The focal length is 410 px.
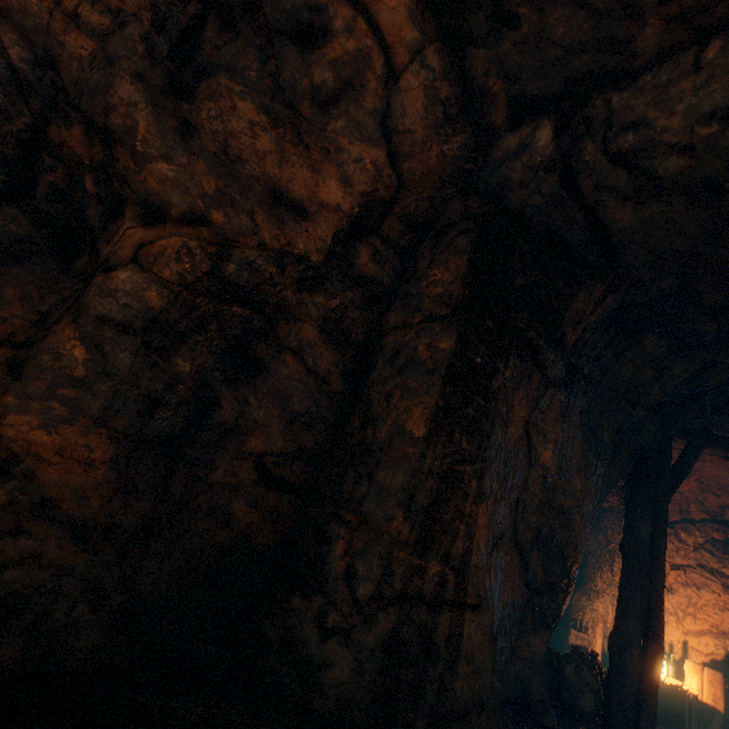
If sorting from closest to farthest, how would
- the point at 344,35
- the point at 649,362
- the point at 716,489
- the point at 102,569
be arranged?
the point at 102,569 → the point at 344,35 → the point at 649,362 → the point at 716,489

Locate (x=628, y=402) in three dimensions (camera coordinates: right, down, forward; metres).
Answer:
(3.65, 0.52, 5.53)

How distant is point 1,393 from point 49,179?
2.09 meters

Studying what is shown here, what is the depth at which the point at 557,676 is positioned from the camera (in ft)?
18.3

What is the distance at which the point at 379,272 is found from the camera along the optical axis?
4371 mm

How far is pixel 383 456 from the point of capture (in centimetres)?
338

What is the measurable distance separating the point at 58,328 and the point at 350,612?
8.83ft

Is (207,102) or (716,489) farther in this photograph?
(716,489)

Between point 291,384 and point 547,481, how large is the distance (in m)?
3.08

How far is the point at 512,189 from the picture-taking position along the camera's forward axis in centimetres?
409

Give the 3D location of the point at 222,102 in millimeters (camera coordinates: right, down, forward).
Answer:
(-1210, -2265, 3547)

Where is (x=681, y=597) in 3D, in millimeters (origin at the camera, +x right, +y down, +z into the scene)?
(6978, 5096, 8933)

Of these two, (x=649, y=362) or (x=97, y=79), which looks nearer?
(x=97, y=79)

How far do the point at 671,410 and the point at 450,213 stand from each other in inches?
181

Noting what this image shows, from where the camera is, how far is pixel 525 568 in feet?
15.5

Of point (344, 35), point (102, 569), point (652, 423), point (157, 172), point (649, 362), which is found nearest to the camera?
point (102, 569)

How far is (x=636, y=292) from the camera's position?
460cm

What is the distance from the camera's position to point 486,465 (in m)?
3.59

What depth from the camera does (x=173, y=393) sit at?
326 centimetres

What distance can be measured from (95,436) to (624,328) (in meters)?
5.78

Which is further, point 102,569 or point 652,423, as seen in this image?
point 652,423

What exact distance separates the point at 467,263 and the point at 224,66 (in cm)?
282

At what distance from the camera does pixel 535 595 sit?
16.5 ft
